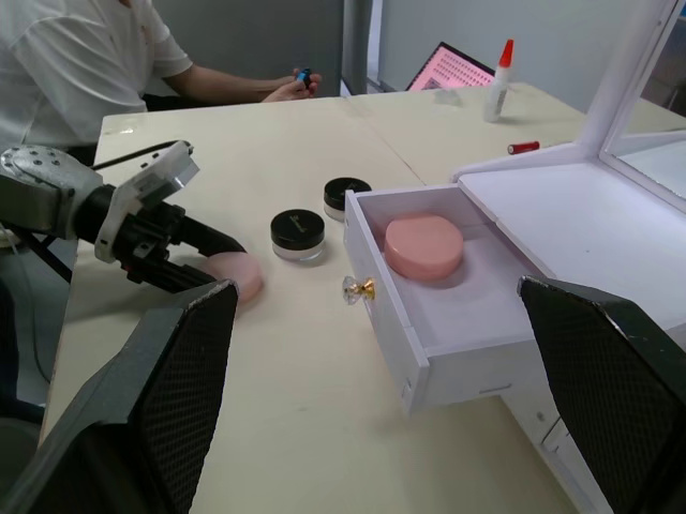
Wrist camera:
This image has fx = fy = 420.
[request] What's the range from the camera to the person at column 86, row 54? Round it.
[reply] ~31 in
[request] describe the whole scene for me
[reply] A pale tabletop holds two small black-lidded jars and a white box with its drawer pulled open, with a round pink item inside. On the left, a robot arm grips another pink item, and black gripper jaws frame the bottom of the view. Someone in a white top sits in the background, near a pink screen or panel and a white bottle with a red tip.
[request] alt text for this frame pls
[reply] A robot gripper holds a round pink item on a pale table next to a white box with an open drawer.
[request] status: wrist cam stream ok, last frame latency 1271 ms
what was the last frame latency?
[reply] The last frame latency was 1271 ms.
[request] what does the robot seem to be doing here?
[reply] It looks like it's sorting or putting away small cosmetic-style items, with one arm gripping a round pink item near an open drawer.
